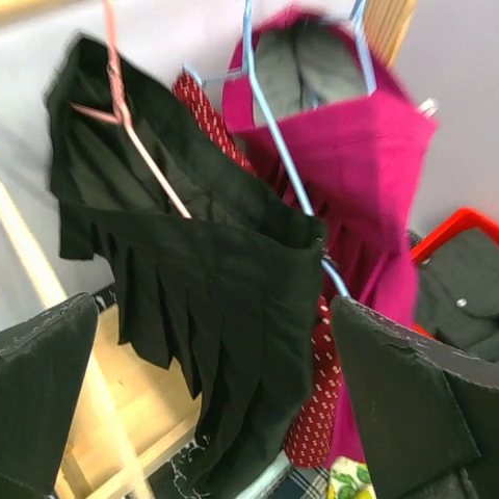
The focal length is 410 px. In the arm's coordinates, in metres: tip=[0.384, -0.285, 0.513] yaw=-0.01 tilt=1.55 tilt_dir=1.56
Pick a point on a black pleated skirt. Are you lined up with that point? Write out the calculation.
Black pleated skirt: pixel (198, 270)
Going straight down, the gripper lands at: (224, 485)
Error right in the picture ≈ -0.015 m
Error up in the picture ≈ 0.081 m
Picture right, in the arm's axes = (cos(yaw), sin(yaw)) = (cos(-0.01), sin(-0.01)) = (1.000, -0.010)
Picture up, in the arm's axes = (-sin(yaw), cos(yaw)) = (0.010, 1.000)
Move = error right × picture right + error up × picture up = -0.015 × (1.000, -0.010) + 0.081 × (0.010, 1.000) = (-0.014, 0.081) m
Goal = tip + move = (0.384, -0.285) + (-0.014, 0.081) = (0.370, -0.204) m
Length of the move = √((-0.014)² + 0.081²) = 0.082 m
Lined up (within 0.02 m)? 0.082 ≥ 0.02, so no
